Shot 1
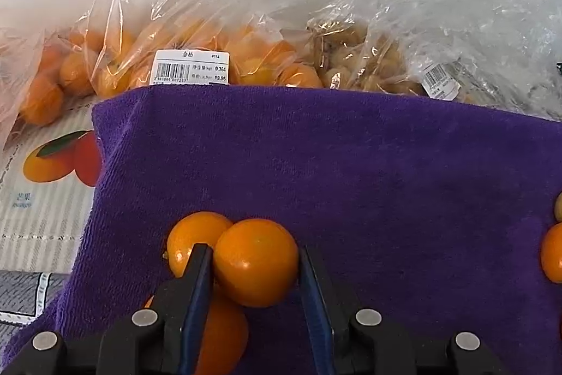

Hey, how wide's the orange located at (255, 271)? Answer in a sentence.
It's about 3 centimeters across.
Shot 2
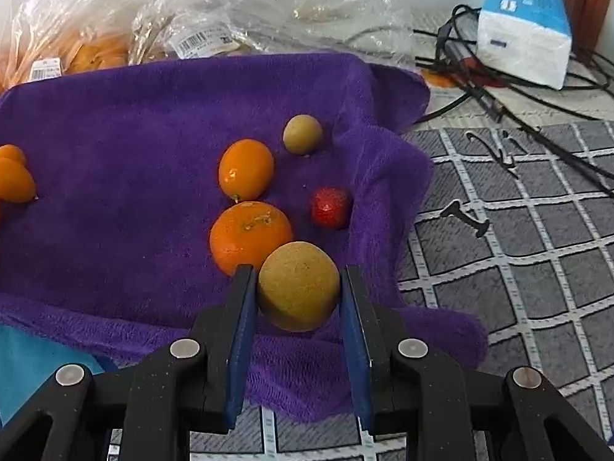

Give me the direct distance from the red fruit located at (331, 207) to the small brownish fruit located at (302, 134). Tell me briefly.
Roughly 6 centimeters in a straight line.
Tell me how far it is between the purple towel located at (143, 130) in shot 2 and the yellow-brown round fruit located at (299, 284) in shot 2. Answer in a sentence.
That's roughly 22 centimeters.
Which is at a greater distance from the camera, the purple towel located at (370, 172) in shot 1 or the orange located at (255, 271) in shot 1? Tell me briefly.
The purple towel, by depth.
